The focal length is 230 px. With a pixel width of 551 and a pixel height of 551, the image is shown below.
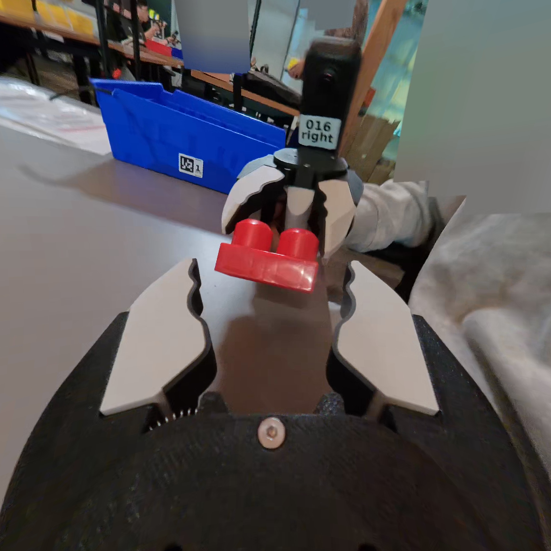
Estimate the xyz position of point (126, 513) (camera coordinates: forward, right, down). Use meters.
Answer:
(0.040, -0.026, 0.041)

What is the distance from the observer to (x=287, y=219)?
0.228 metres

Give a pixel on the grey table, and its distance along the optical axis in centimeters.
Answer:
(89, 238), 24.1 centimeters

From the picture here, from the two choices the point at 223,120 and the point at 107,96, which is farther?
the point at 223,120

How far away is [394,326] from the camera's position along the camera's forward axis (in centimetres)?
8.2

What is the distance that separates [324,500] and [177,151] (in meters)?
0.443

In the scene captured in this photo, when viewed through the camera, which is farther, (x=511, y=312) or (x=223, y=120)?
(x=223, y=120)

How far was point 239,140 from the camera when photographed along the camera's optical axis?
0.351m

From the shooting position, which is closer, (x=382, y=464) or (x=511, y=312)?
(x=382, y=464)

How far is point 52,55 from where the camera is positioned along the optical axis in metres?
4.274

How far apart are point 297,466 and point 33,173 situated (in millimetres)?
432

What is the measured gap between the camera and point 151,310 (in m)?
0.088

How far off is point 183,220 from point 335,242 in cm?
24.1

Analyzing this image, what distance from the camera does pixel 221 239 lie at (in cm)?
31.0

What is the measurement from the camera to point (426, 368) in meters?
0.068

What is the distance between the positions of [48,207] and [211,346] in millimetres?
308

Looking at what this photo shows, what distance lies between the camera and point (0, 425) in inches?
4.81

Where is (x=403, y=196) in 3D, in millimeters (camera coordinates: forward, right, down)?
(330, 183, -113)
